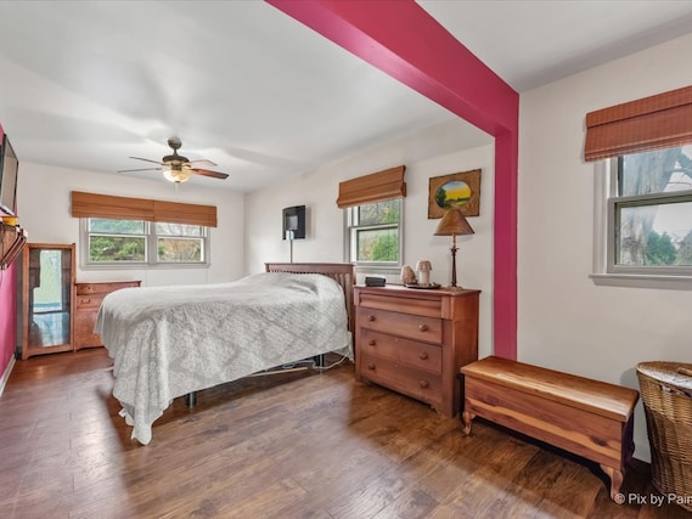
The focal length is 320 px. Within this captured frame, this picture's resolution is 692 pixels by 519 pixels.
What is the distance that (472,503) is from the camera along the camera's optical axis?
1538mm

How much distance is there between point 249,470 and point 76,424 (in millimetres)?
1401

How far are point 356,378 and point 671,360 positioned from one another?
215 cm

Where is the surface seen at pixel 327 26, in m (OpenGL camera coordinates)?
(-0.07, 0.93, -1.29)

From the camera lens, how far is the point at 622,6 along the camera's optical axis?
1.57 metres

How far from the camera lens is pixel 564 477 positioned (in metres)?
1.75

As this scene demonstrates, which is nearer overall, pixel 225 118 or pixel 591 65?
pixel 591 65

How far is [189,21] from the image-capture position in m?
1.62

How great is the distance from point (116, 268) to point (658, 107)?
5896 mm

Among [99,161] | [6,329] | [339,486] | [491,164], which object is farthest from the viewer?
[99,161]

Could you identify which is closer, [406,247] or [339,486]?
[339,486]

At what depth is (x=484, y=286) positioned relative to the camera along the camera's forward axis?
2629 mm

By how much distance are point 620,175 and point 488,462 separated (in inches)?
74.7

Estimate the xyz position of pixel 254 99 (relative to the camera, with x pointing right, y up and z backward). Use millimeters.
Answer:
(-695, 1218, -2446)

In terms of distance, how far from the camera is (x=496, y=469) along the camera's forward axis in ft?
5.88

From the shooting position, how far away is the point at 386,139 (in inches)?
130

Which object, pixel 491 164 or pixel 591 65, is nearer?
pixel 591 65

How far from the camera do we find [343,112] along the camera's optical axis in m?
2.68

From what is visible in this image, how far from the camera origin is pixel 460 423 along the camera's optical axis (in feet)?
7.47

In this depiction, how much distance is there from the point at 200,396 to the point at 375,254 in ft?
7.16

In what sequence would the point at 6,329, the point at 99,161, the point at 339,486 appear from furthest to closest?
the point at 99,161 > the point at 6,329 > the point at 339,486

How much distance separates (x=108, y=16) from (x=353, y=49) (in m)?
1.24

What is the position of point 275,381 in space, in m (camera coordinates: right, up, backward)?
(-0.67, -1.15, -3.07)
